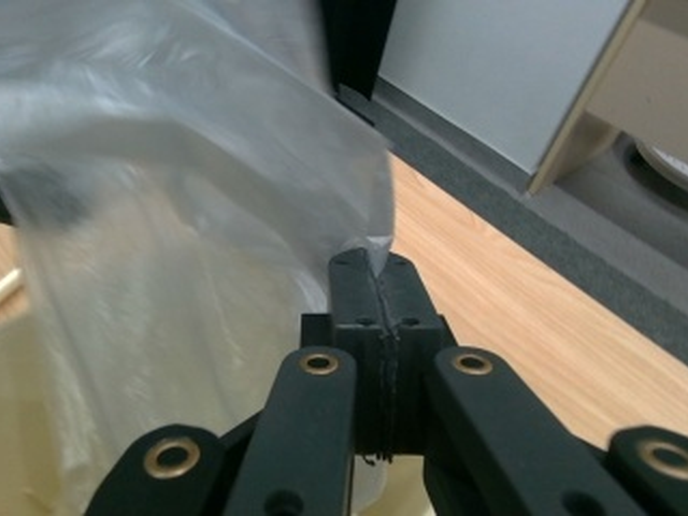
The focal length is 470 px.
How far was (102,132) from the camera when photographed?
0.135 metres

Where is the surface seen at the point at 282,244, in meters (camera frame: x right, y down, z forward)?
(-0.018, -0.004, 0.139)

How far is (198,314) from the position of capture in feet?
0.511

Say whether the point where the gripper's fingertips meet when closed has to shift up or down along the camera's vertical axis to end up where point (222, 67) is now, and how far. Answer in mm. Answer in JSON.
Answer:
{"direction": "up", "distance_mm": 62}

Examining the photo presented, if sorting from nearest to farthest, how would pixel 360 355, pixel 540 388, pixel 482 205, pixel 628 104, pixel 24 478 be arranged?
pixel 360 355, pixel 24 478, pixel 540 388, pixel 628 104, pixel 482 205

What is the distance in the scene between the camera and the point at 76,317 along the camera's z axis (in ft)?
0.506

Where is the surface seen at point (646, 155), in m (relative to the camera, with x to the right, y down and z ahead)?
(1.085, -0.368, 1.714)

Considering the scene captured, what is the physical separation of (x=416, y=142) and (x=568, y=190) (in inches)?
21.42

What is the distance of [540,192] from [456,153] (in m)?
0.309

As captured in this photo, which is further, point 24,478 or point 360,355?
point 24,478

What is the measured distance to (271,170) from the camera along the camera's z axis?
0.130 meters

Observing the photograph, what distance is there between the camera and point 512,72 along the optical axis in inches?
56.02

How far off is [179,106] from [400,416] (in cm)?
10.5

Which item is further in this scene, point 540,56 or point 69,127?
point 540,56

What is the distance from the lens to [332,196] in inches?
5.11

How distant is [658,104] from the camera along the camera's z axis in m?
1.219

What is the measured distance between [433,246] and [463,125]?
1.304 m

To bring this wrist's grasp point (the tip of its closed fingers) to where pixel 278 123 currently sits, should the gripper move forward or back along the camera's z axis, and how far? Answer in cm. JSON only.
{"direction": "forward", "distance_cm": 2.1}

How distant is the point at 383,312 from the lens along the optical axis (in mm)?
88

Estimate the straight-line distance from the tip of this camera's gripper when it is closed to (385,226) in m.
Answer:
0.026

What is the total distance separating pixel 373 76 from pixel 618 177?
0.969m

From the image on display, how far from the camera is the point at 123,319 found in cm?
15.7

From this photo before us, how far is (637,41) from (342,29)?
77.2 centimetres

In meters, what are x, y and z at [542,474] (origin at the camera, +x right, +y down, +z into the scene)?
(0.021, 0.023, 0.050)

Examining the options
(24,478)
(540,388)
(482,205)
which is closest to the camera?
(24,478)

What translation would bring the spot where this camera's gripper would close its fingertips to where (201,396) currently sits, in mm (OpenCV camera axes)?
(-53, 40, 43)

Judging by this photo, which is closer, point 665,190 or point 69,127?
point 69,127
